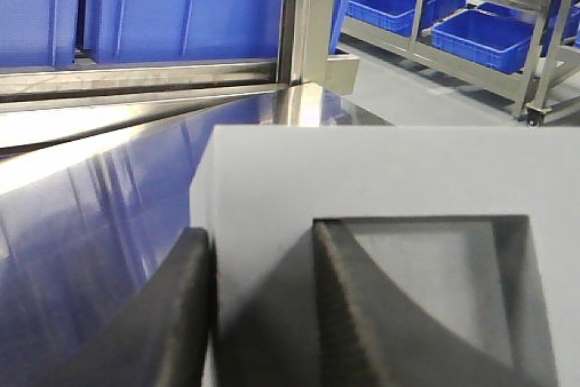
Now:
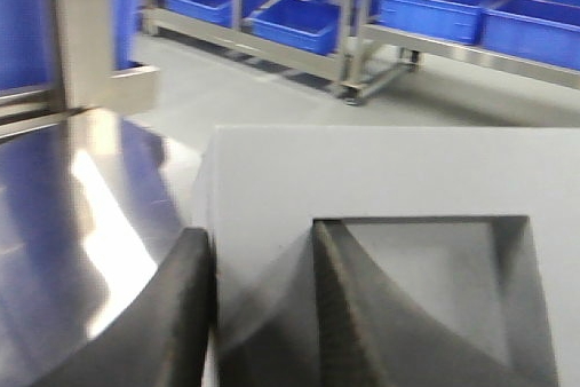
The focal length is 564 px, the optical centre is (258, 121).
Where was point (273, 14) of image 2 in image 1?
[456, 26]
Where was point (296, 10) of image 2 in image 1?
[482, 24]
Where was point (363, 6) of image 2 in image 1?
[558, 25]
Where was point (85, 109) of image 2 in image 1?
[301, 82]
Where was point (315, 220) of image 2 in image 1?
moved
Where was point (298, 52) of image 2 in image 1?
[478, 67]
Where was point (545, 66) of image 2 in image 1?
out of view
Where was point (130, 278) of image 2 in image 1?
hidden
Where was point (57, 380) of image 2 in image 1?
on the gripper
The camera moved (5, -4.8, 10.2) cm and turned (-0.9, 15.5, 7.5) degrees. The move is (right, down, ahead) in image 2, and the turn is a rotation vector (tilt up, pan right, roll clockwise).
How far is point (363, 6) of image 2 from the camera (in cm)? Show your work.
Match in image 1: (558, 25)
Lens distortion: small
Corrected for the turn = (558, 25) rotated by (0.9, -15.5, -7.5) degrees = (370, 0)
Disparity in x = 370 - 363 = 7 px, too small to triangulate
Depth by eye: about 251.9 cm
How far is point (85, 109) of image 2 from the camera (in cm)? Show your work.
Match in image 1: (301, 82)
Lens distortion: small
Corrected for the turn = (301, 82) rotated by (0.9, -15.5, -7.5) degrees = (141, 77)
Disparity in x = 141 - 85 = 56 px
Pixels from centre = 141 - 258 = -117 px
Depth = (focal length * move right - pixels from centre * move ahead) / disparity = (564 * 5 - (-117) * 10.2) / 56 = (2820 - (-1193.4)) / 56 = 4013.4 / 56 = 71.7 cm
